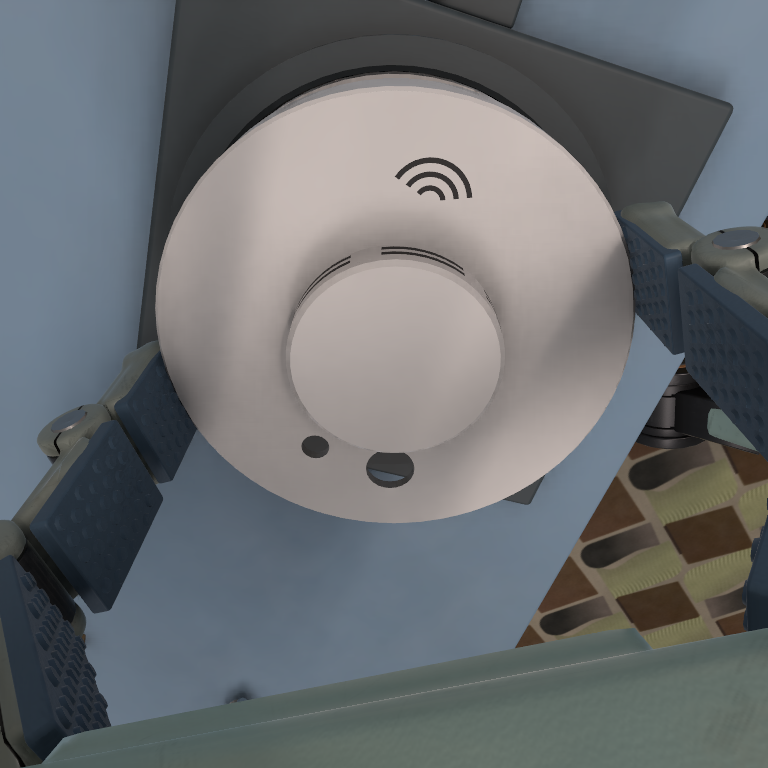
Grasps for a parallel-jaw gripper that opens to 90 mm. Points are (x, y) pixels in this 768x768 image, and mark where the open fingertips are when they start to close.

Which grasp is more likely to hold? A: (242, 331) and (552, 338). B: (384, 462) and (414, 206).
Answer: B

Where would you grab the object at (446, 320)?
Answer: [[325, 217], [455, 453]]

